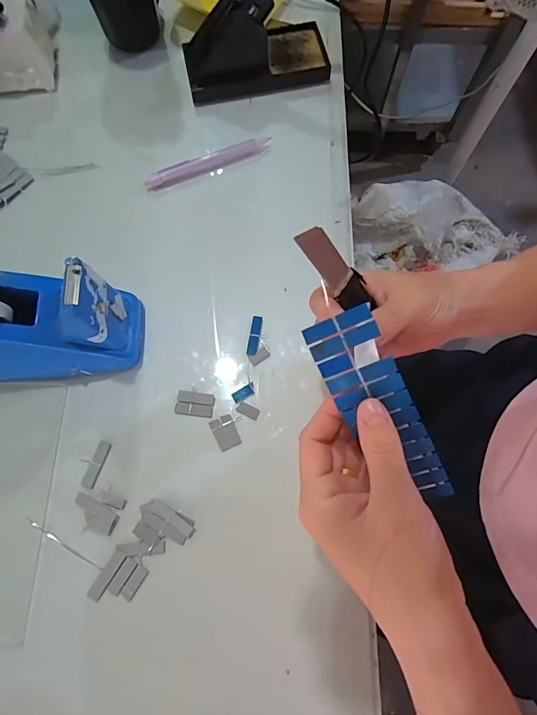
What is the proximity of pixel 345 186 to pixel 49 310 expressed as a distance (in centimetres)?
31.2

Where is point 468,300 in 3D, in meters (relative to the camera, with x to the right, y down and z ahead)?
(0.147, -0.042, 0.288)

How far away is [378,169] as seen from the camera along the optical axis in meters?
1.401

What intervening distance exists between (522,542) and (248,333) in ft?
1.004

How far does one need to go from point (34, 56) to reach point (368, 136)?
1.178 metres

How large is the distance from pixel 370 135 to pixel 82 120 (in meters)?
1.173

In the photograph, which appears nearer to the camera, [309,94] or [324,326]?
[324,326]

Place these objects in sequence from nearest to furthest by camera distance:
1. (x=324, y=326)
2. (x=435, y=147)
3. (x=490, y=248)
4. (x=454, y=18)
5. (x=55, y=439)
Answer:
(x=324, y=326) < (x=55, y=439) < (x=490, y=248) < (x=454, y=18) < (x=435, y=147)

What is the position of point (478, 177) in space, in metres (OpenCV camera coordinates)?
(0.781, -0.669, 1.457)

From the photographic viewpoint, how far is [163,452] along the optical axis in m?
0.339

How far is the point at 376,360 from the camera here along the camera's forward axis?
213 mm

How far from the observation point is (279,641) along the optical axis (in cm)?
29.6

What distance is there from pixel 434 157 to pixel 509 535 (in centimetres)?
145.3

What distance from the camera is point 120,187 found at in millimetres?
416

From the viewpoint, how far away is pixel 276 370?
359mm

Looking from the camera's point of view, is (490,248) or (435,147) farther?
(435,147)

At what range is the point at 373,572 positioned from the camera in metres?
0.185

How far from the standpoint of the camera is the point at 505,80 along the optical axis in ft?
2.755

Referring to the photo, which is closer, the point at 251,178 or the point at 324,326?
the point at 324,326

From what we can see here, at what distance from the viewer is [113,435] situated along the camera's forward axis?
0.345 metres

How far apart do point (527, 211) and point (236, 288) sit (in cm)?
141.1

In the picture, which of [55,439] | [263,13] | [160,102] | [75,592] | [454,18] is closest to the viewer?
[75,592]

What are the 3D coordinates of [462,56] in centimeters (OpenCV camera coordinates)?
(55.8, -86.5, 112.9)
